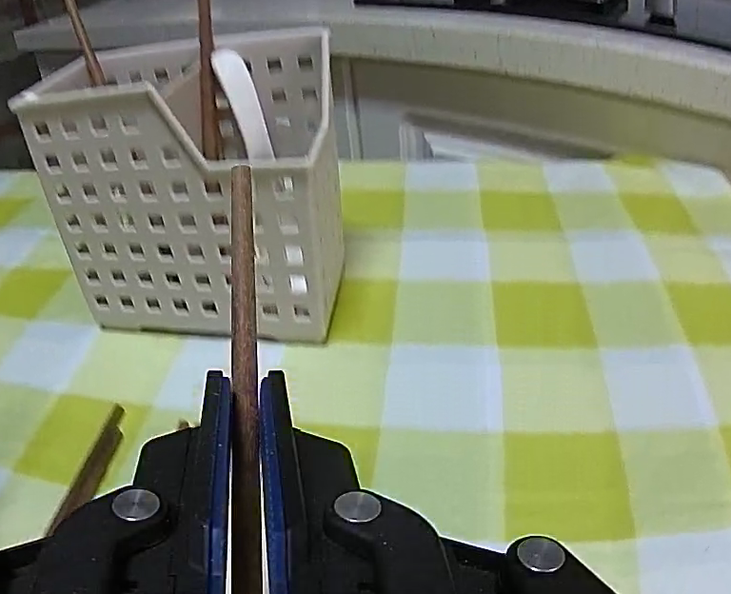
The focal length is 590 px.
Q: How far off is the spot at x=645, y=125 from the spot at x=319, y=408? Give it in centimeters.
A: about 39.2cm
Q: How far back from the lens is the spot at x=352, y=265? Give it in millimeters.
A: about 375mm
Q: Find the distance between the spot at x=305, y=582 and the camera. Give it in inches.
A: about 2.9in
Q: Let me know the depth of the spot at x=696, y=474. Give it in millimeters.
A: about 232mm
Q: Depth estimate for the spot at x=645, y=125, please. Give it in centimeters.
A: about 47.1cm
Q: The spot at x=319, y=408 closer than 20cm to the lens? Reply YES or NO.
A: NO
